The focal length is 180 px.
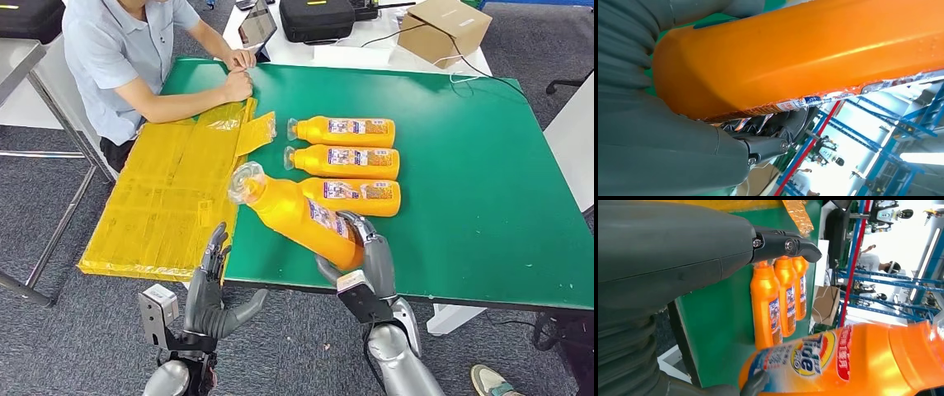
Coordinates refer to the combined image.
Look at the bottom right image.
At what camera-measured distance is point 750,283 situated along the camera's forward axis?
45.5 cm

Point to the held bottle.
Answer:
[842,363]
